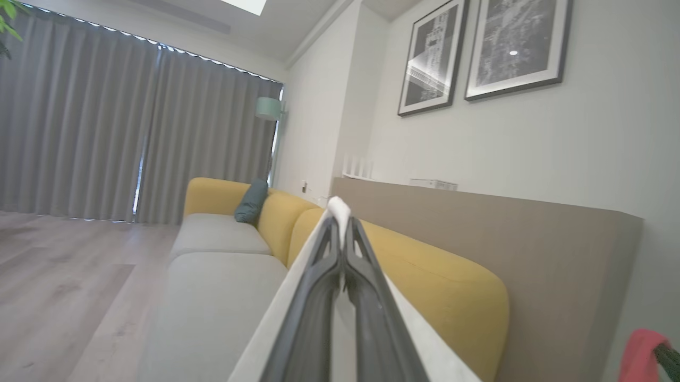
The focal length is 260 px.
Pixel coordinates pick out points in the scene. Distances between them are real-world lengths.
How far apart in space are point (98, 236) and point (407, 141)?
2.834 metres

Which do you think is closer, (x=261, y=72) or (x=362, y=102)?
(x=362, y=102)

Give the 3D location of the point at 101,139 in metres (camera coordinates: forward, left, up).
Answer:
(2.754, 2.629, 0.699)

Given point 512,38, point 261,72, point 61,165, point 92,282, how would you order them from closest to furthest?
point 512,38, point 92,282, point 61,165, point 261,72

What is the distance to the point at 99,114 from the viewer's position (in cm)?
271.7

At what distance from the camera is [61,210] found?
264.3 centimetres

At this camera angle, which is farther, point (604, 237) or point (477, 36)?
point (477, 36)

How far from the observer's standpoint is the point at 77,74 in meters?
2.584

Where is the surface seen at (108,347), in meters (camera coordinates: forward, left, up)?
(1.037, 0.974, -0.610)

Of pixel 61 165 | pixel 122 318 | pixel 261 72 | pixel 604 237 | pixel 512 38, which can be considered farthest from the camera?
pixel 261 72

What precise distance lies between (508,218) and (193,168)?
3.444m

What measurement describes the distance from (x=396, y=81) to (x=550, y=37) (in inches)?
39.88

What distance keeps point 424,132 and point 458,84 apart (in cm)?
30.8

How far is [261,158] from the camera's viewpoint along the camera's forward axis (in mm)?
3627

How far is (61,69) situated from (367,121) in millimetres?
3236

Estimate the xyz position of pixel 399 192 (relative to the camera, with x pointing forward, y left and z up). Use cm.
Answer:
(127.9, -29.2, 5.1)

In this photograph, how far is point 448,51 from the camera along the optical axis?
1434 mm

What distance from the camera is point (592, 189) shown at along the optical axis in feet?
2.752

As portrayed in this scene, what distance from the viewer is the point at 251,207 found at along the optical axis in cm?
231.1

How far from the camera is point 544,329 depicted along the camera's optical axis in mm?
684

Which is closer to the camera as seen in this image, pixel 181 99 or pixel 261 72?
pixel 181 99

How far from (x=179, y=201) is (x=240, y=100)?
5.016 ft

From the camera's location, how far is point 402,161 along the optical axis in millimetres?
1694
